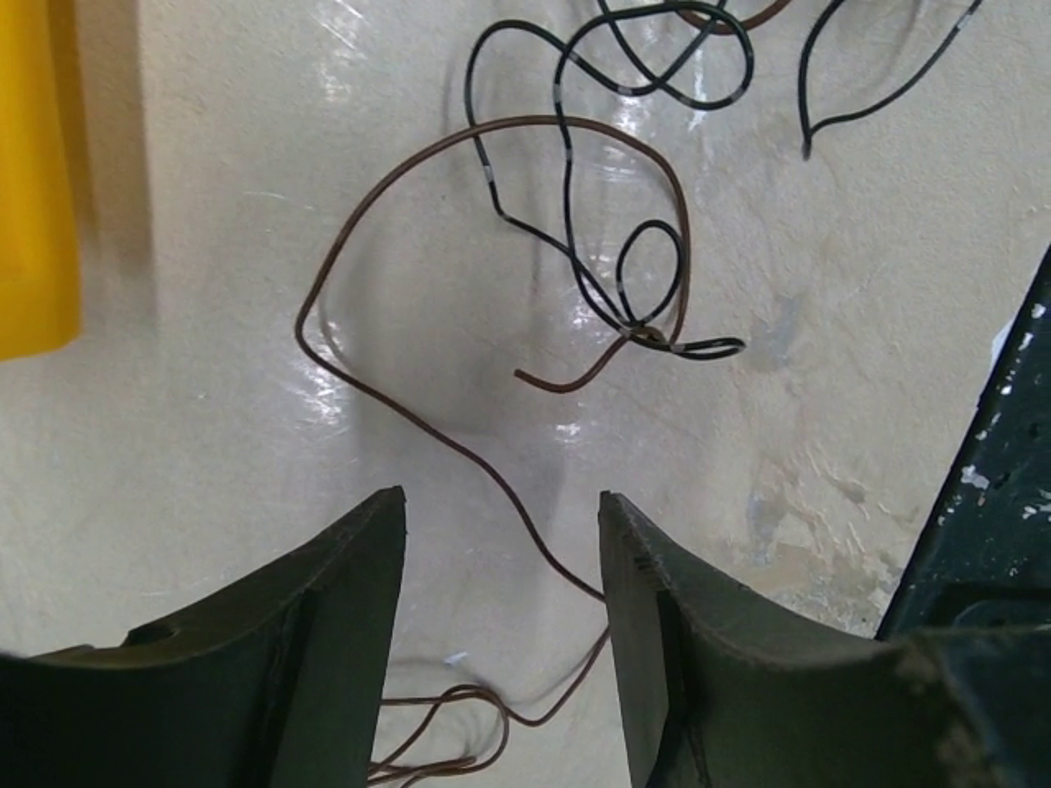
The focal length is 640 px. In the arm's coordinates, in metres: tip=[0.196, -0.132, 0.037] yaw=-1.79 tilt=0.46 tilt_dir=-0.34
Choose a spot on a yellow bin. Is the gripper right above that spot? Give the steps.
Yellow bin: pixel (38, 230)
Going straight down, the gripper lands at: (498, 451)
Offset right in the picture ≈ -0.081 m
Offset up in the picture ≈ 0.063 m
Picture right, in the arm's axes = (cos(yaw), sin(yaw)) = (cos(-1.79), sin(-1.79)) = (-0.217, -0.976)
Picture up, in the arm's axes = (-sin(yaw), cos(yaw)) = (0.976, -0.217)
Move = offset right * picture right + offset up * picture up = -0.081 * (-0.217, -0.976) + 0.063 * (0.976, -0.217) = (0.079, 0.065) m
New position = tip + move = (0.196, -0.132) + (0.079, 0.065) = (0.275, -0.067) m
Length of the move = sqrt(0.079^2 + 0.065^2) = 0.102 m
Lined up (within 0.02 m)? 0.102 >= 0.02, so no
